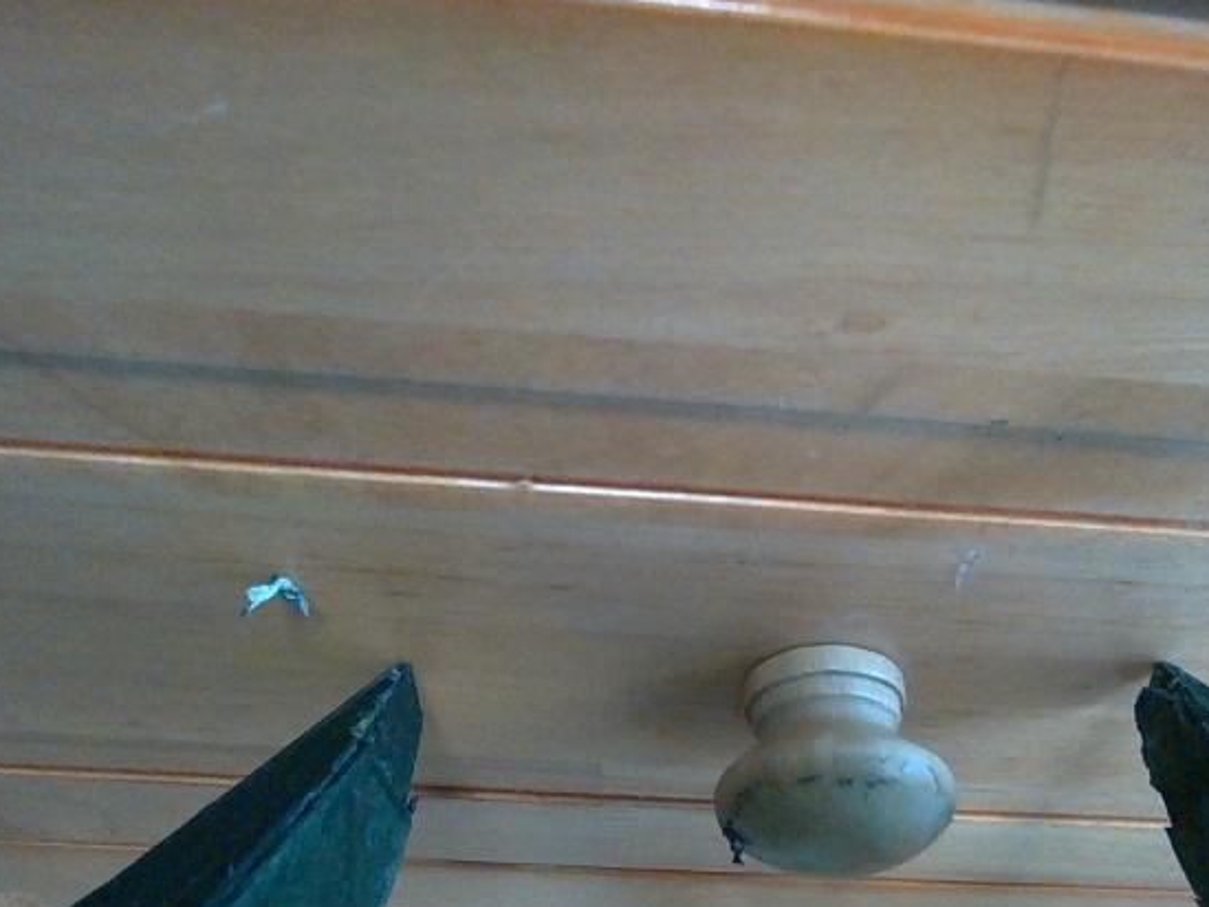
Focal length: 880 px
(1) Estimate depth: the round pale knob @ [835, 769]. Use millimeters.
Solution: 85 millimeters.
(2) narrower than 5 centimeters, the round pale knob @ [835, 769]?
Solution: Yep.
